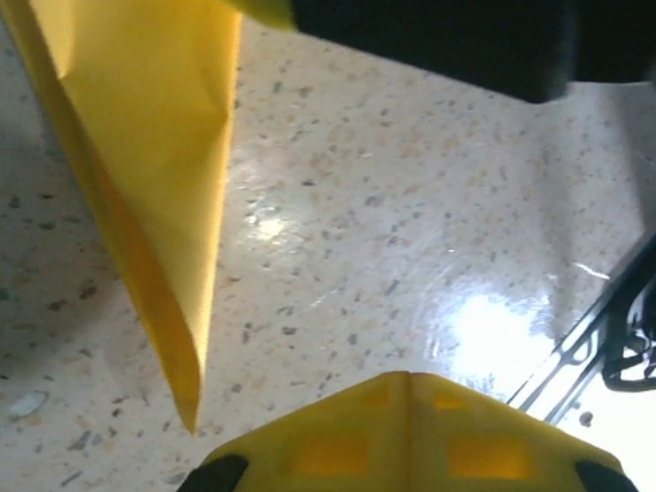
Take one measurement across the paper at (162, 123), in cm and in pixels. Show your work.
Actual size ~ 2.9 cm
Endpoints: (71, 165), (235, 91)
Size in pixels = sqrt((235 - 71)**2 + (165 - 91)**2) = 180 px
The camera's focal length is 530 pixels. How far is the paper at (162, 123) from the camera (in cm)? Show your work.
Distance from the camera = focal length * actual size / size in pixels = 530 * 2.9 / 180 = 8.5 cm
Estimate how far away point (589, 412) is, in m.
0.311
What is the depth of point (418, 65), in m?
0.062
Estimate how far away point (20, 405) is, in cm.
8.7
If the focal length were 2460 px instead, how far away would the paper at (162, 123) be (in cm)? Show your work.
Distance from the camera = focal length * actual size / size in pixels = 2460 * 2.9 / 180 = 39.6 cm
